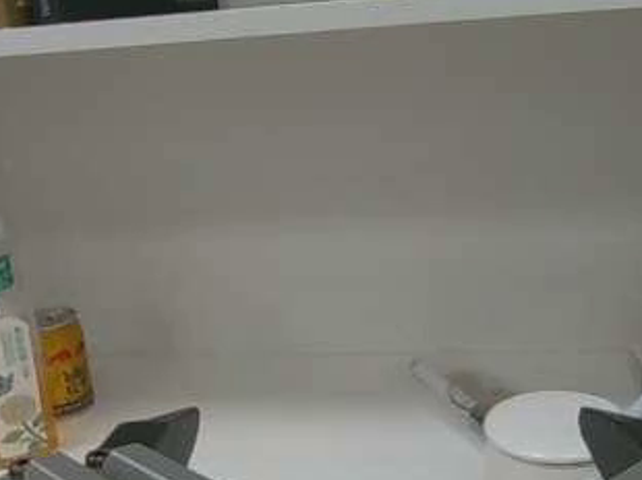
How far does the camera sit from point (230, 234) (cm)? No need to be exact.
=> 80 centimetres
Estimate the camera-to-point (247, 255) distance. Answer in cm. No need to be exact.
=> 81 centimetres
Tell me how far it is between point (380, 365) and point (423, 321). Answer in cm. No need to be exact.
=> 6 centimetres
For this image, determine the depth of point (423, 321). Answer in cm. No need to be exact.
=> 79 centimetres
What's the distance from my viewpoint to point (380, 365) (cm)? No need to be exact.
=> 78 centimetres
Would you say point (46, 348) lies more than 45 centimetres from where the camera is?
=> yes
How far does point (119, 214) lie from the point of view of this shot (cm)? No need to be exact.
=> 82 centimetres
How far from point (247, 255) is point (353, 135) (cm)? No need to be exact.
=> 16 centimetres
